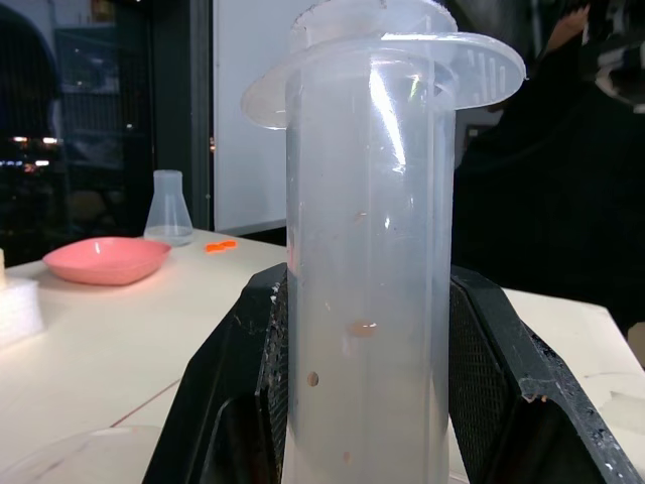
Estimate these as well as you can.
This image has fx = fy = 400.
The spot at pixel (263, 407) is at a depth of 61 millimeters.
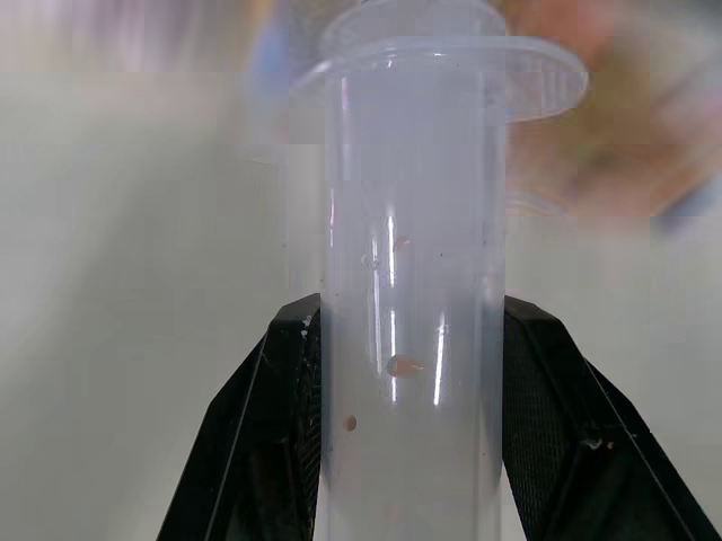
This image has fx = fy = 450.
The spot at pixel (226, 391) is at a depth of 70 millimeters.
